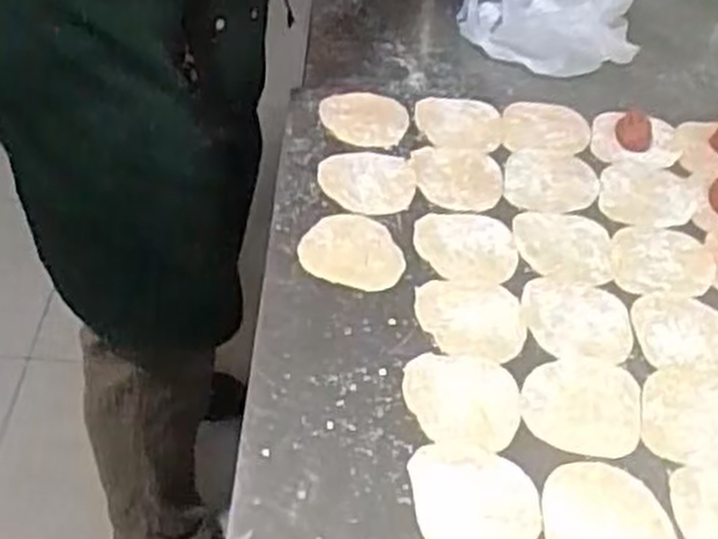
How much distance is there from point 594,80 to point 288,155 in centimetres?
29.4

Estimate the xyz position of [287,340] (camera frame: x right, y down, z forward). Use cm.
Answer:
(-4.9, 4.9, 62.5)

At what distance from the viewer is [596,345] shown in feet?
2.084

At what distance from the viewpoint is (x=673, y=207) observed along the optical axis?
74.0cm

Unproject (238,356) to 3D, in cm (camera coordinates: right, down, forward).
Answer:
(-19.7, 14.2, 149.4)

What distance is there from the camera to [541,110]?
81.2 centimetres

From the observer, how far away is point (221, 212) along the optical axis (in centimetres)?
96.9

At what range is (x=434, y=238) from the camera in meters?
0.697

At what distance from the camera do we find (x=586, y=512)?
546mm

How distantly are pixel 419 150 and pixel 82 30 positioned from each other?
0.315 m

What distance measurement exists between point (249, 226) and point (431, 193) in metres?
0.349

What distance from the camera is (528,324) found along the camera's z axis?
64.6 cm

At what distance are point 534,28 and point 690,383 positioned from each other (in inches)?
14.22

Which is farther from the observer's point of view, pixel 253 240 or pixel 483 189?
pixel 253 240

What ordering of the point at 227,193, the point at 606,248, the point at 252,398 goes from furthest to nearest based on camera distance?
the point at 227,193, the point at 606,248, the point at 252,398

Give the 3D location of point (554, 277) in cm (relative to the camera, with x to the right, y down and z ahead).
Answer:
(14.6, 0.5, 68.3)

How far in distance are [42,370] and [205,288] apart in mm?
784

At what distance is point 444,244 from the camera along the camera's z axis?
2.283 feet

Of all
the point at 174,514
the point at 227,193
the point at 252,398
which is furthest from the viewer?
the point at 174,514

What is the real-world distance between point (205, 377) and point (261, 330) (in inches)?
17.59

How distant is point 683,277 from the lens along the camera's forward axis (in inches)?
27.09

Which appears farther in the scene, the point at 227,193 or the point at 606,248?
the point at 227,193

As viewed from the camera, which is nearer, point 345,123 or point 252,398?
point 252,398
